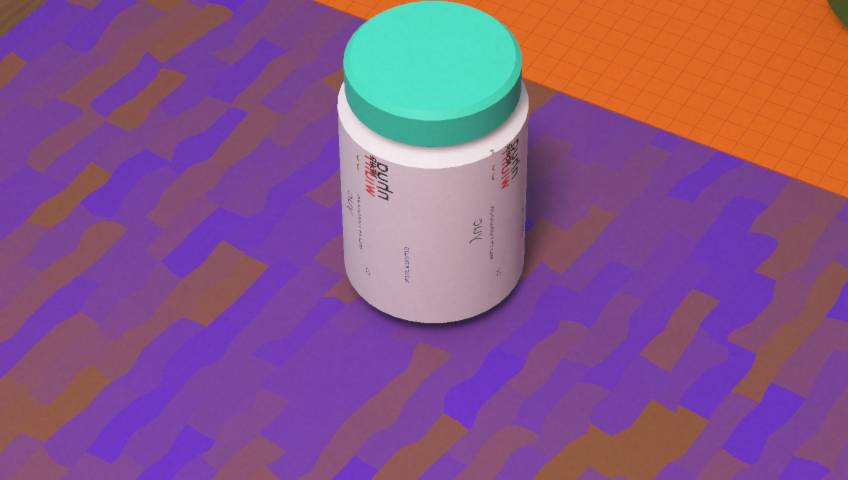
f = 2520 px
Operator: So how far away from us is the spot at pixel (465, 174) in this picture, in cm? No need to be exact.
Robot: 78
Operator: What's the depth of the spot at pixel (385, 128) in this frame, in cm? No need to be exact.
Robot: 78
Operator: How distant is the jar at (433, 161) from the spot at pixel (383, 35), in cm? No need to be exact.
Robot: 5
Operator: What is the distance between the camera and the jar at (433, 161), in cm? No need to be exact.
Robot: 78
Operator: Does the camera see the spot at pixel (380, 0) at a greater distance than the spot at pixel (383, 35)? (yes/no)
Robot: Yes.
